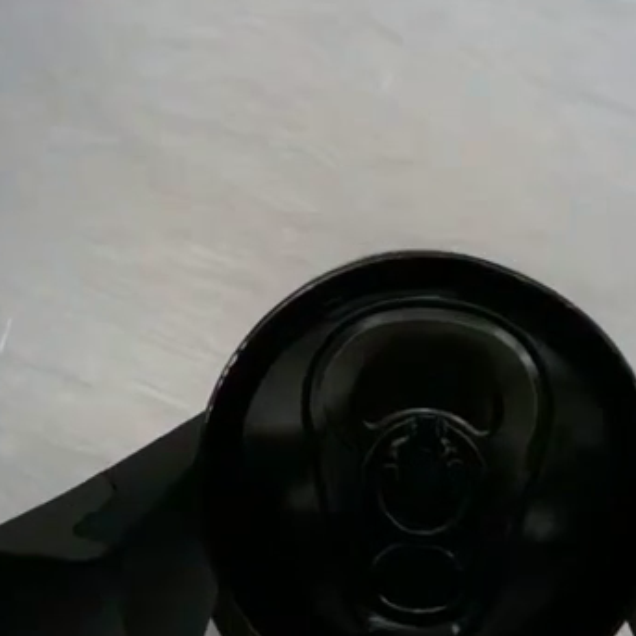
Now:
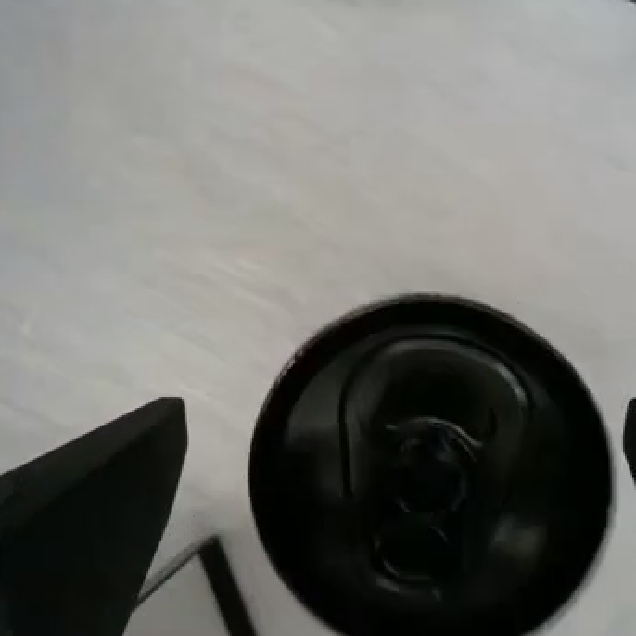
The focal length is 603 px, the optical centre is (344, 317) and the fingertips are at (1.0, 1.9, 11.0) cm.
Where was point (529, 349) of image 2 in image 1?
[534, 307]
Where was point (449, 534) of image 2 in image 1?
[460, 556]
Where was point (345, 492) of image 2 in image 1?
[322, 510]
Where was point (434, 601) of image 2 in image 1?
out of view
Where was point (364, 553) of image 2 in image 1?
[352, 585]
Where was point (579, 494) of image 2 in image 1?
[614, 483]
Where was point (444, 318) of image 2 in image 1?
[422, 279]
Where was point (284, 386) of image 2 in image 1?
[232, 381]
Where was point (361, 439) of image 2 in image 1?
[334, 442]
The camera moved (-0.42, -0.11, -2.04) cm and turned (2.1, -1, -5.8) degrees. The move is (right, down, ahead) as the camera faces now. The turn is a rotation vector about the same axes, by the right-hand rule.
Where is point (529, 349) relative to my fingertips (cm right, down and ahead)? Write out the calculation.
Same point in image 1: (534, 307)
Lens distortion: small
Corrected for the turn = (534, 307) rotated by (-2.1, 1, 5.8) degrees = (545, 349)
Disparity in x = 545 - 529 = 16 px
Pixels from centre = 545 - 344 = 201 px
Depth = (focal length · move right - pixels from centre · move ahead) / disparity = (603 · (-0.42) - 201 · (-2.04)) / 16 = (-253.26 - (-410.04)) / 16 = 156.78 / 16 = 9.8 cm
Right of the camera = (x - centre x) · depth / focal length = (529 - 344) · 9.8 / 603 = 3.0 cm
Down from the camera = (y - centre y) · depth / focal length = (349 - 317) · 9.8 / 603 = 0.5 cm
From the fingertips = (right, down, depth) - fingertips = (3.0, 0.5, 9.8) - (1.0, 1.9, 11.0) = (2.0, -1.4, -1.2) cm
Between the fingers? maybe
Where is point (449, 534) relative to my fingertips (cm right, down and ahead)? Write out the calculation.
Same point in image 1: (460, 556)
Lens distortion: small
Corrected for the turn = (460, 556) rotated by (-2.1, 1, 5.8) degrees = (446, 594)
Disparity in y = 594 - 534 = 60 px
Pixels from centre = 594 - 317 = 277 px
Depth = (focal length · move down - pixels from centre · move ahead) / disparity = (603 · (-0.11) - 277 · (-2.04)) / 60 = (-66.33 - (-565.08)) / 60 = 498.75 / 60 = 8.3 cm
Right of the camera = (x - centre x) · depth / focal length = (449 - 344) · 8.3 / 603 = 1.4 cm
Down from the camera = (y - centre y) · depth / focal length = (534 - 317) · 8.3 / 603 = 3.0 cm
From the fingertips = (right, down, depth) - fingertips = (1.4, 3.0, 8.3) - (1.0, 1.9, 11.0) = (0.4, 1.1, -2.7) cm
Between the fingers? maybe
